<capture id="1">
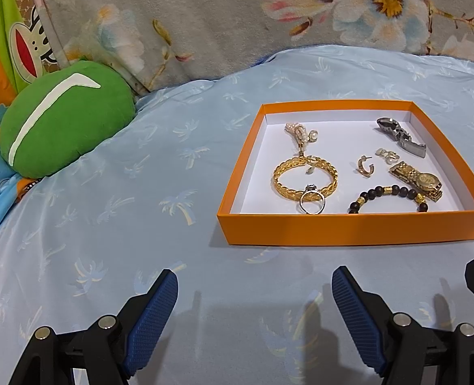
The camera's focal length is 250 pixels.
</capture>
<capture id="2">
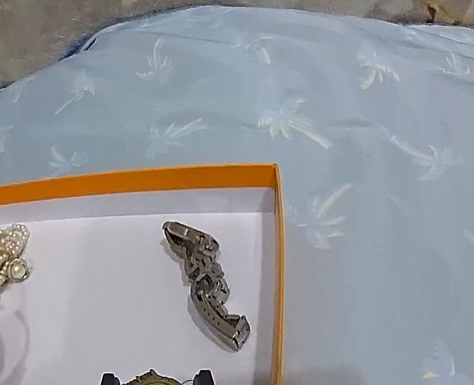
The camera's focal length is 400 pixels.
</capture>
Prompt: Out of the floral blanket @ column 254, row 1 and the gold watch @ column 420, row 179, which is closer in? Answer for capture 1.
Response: gold watch

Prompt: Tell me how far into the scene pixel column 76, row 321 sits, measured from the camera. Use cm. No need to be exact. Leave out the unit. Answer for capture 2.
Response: 17

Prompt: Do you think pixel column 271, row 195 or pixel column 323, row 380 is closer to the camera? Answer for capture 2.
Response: pixel column 323, row 380

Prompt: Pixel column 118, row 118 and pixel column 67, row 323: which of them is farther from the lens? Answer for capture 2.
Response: pixel column 118, row 118

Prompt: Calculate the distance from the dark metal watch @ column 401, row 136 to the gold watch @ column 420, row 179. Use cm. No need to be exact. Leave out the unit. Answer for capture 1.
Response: 8

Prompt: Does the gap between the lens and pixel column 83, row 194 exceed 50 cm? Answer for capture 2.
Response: Nope

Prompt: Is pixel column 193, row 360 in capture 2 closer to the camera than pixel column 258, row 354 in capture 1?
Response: Nope

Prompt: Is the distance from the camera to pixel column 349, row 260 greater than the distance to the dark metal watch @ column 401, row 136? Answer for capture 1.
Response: Nope

